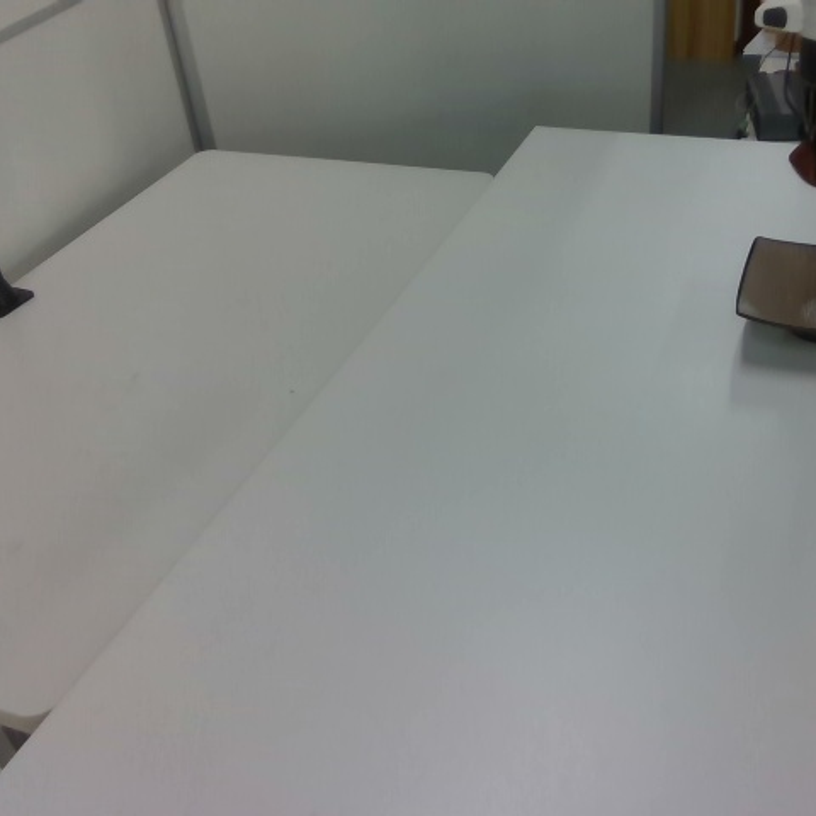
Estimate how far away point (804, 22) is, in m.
1.176
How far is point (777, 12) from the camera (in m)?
1.196
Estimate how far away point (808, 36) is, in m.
1.181
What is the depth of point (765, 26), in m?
1.217
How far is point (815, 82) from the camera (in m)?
1.213
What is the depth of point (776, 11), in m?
1.197
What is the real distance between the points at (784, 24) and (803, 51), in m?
0.039
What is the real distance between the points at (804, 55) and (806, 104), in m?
0.102
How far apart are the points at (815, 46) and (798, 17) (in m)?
0.042
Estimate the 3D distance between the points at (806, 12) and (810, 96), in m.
0.121
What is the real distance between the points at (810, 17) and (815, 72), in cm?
6.5
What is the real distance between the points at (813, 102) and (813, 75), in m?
0.059
